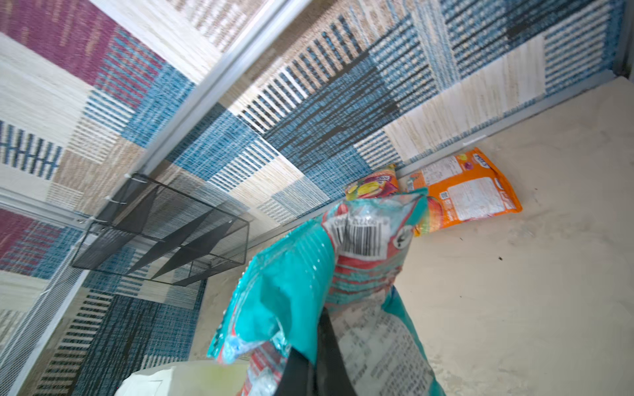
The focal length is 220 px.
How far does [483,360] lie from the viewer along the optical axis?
0.289 meters

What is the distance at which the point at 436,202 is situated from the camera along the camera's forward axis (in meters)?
0.384

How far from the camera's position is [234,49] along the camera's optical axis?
11.59 inches

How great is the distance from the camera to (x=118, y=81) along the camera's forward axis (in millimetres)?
374

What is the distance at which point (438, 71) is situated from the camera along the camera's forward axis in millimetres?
373

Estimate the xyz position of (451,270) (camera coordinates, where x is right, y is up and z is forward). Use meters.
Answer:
(0.222, -0.112, 0.358)

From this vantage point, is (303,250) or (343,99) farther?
(343,99)

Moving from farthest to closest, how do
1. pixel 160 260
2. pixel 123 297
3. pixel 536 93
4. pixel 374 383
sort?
pixel 160 260 > pixel 123 297 > pixel 536 93 > pixel 374 383

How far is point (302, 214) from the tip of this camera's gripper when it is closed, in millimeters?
590

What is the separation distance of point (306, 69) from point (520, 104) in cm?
39.7

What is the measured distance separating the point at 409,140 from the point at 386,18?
0.746 feet

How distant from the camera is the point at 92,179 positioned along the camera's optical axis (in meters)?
0.555

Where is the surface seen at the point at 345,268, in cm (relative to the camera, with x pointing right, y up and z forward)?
(1.3, -2.8, 9.1)

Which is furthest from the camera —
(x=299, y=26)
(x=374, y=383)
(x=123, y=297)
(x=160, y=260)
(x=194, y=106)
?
(x=160, y=260)

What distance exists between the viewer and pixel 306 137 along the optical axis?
47.7cm

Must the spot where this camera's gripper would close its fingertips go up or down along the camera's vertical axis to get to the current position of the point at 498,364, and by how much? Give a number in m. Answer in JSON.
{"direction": "down", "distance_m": 0.148}

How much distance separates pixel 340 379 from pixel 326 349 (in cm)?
1.0

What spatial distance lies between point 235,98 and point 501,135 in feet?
1.600

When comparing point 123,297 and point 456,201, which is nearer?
point 456,201

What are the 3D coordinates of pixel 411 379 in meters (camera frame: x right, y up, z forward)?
(0.039, -0.068, 0.088)

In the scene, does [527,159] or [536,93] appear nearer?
[527,159]

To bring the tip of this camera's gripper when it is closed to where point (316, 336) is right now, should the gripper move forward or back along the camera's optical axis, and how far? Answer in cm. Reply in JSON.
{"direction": "back", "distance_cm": 2.3}

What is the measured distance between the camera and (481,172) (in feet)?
1.204

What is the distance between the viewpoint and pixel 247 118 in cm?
44.3

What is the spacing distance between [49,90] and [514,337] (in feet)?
2.585

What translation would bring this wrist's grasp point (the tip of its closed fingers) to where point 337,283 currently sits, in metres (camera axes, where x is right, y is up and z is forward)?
(0.011, 0.017, -0.003)

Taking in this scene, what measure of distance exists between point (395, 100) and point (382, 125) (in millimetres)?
51
